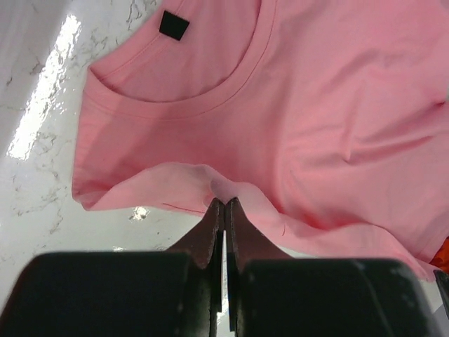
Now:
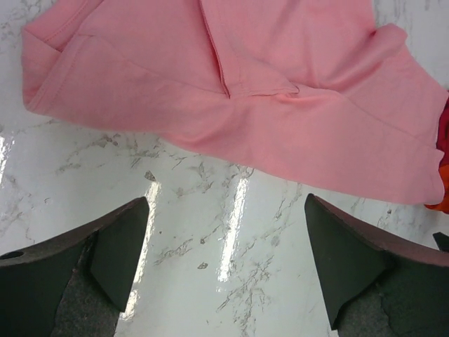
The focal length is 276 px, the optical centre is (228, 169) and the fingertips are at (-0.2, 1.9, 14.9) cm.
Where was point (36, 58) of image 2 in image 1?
[91, 95]
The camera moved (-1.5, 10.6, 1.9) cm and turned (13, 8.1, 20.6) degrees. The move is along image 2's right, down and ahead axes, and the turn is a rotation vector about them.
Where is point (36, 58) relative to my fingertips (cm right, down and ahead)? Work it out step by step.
Same point in image 1: (91, 95)
Lens distortion: small
With the camera's turn undone = (91, 95) rotated by (-13, -8.1, -20.6) degrees = (34, 218)
Parallax in y = 218 − 58 = 160 px
Pixels from centre = 218 − 169 = 49 px
Depth = (focal length × move down − pixels from centre × move ahead) ÷ parallax = (276 × 10.6 − 49 × 1.9) ÷ 160 = (2925.6 − 93.1) ÷ 160 = 2832.5 ÷ 160 = 17.7 cm
Right of the camera ≈ -12.5 cm
Down from the camera ≈ -7.3 cm
Offset = (right, down, depth) − fingertips = (-12.5, -7.3, 17.7) − (-0.2, 1.9, 14.9) = (-12.3, -9.2, 2.8) cm
Would the fingertips close on that exact spot? no
